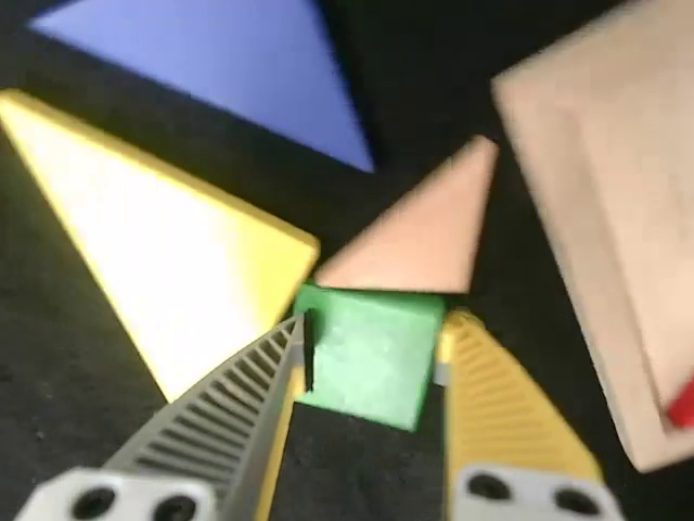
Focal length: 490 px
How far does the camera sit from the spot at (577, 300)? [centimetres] Roughly 11.9 cm
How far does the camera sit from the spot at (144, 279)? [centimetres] Roughly 11.1 cm
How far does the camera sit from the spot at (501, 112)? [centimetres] Roughly 10.4 cm
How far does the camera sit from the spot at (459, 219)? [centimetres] Roughly 10.7 cm
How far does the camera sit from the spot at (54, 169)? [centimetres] Roughly 10.0 cm
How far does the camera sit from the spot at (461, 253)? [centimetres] Roughly 11.0 cm
